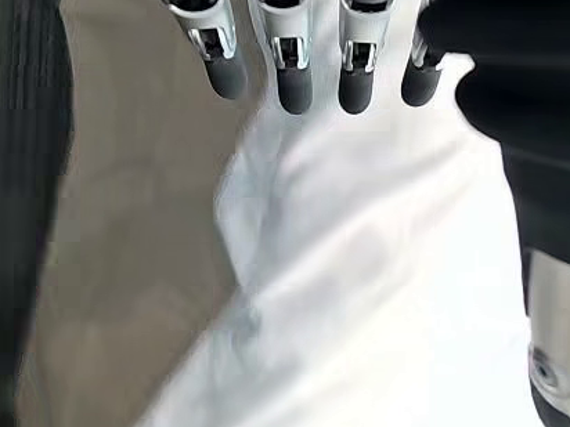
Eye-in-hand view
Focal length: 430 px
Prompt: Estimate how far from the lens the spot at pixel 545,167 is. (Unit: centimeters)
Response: 5.8 cm

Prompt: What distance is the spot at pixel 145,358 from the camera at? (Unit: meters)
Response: 0.408 m

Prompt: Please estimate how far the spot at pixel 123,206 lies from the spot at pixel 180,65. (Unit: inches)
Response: 5.8 in

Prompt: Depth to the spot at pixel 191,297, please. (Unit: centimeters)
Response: 36.8 cm

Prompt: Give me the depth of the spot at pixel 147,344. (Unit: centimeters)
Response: 40.5 cm

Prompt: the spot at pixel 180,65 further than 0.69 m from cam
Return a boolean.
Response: false

